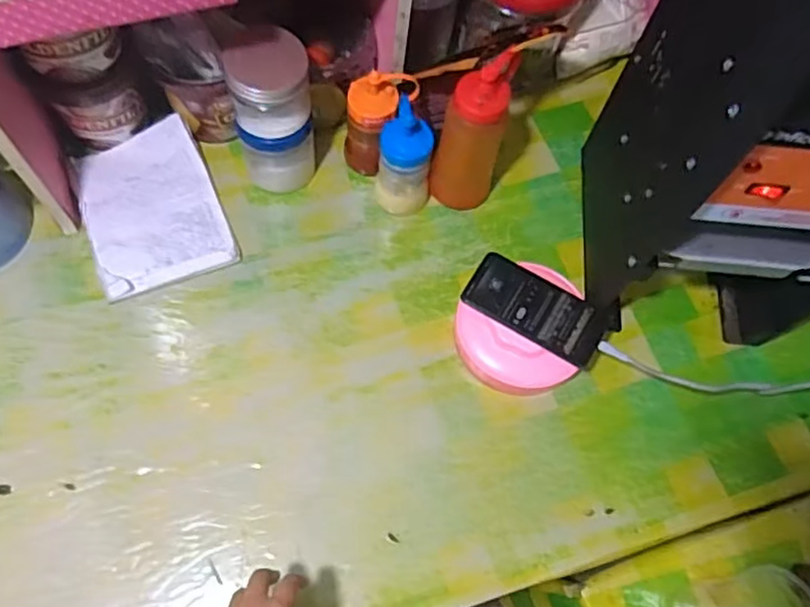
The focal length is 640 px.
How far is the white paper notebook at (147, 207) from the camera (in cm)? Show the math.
Opposite edges: (143, 129), (196, 276)
True size ~ 19.1 cm
Apparent size = sqrt((196 - 143)**2 + (276 - 129)**2) = 156 px
Distance from the camera = focal length * true size / apparent size = 640 * 19.1 / 156 = 78.4 cm
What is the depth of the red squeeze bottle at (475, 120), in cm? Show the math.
Opposite edges: (501, 53), (461, 210)
True size ~ 18.8 cm
Apparent size = sqrt((501 - 461)**2 + (210 - 53)**2) = 162 px
Distance from the camera = focal length * true size / apparent size = 640 * 18.8 / 162 = 74.3 cm
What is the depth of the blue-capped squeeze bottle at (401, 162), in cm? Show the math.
Opposite edges: (408, 95), (395, 215)
True size ~ 14.4 cm
Apparent size = sqrt((408 - 395)**2 + (215 - 95)**2) = 121 px
Distance from the camera = focal length * true size / apparent size = 640 * 14.4 / 121 = 76.2 cm
